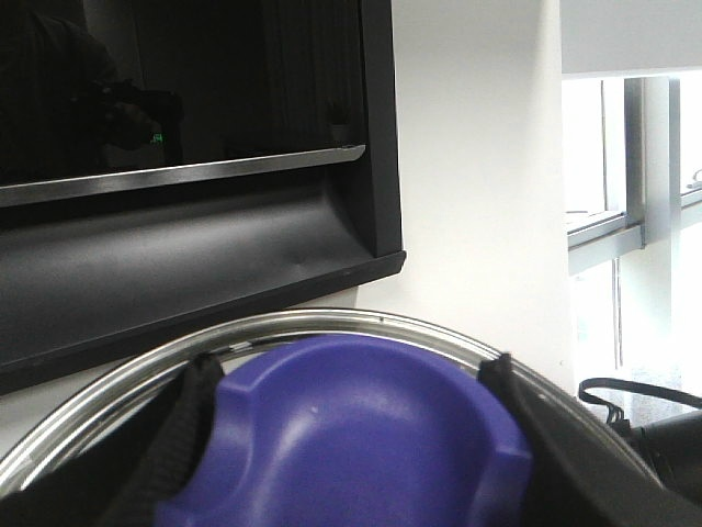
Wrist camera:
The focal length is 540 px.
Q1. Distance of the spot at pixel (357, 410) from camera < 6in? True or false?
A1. true

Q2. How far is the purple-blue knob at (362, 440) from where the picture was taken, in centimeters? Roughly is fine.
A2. roughly 9cm

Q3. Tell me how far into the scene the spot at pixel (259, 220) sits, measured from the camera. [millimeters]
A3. roughly 475mm

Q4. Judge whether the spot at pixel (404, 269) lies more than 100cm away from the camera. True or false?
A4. false

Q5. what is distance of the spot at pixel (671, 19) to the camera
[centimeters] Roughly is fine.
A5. roughly 117cm

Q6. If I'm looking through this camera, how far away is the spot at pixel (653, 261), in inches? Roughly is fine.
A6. roughly 68in

